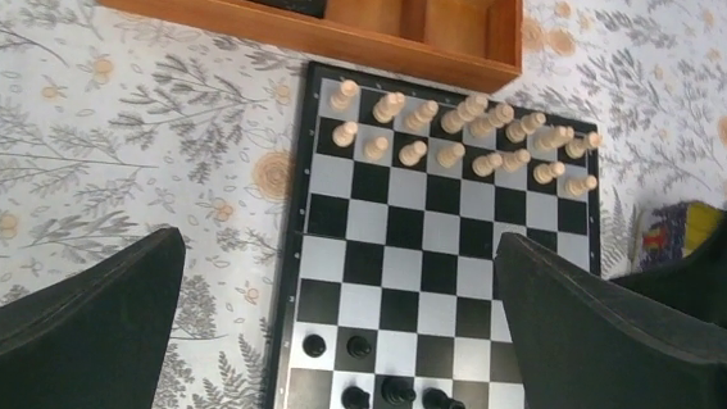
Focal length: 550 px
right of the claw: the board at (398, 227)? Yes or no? Yes.
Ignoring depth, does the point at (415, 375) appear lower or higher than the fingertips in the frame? Lower.
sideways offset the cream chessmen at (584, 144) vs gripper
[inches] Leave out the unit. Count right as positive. 8.1
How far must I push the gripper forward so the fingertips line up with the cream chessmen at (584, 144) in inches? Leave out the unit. 9.7
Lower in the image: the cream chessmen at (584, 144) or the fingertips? The fingertips.
